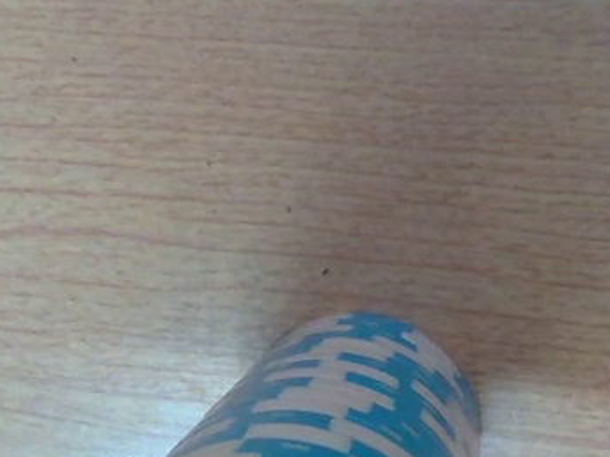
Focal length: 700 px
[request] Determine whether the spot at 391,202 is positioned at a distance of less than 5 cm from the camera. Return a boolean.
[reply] false
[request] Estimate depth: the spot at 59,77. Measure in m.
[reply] 0.121 m
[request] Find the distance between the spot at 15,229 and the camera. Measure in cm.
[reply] 12.8 cm
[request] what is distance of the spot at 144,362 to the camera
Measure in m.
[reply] 0.125 m
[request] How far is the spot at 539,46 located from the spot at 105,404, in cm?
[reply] 9.5 cm
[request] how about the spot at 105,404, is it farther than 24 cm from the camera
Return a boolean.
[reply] false
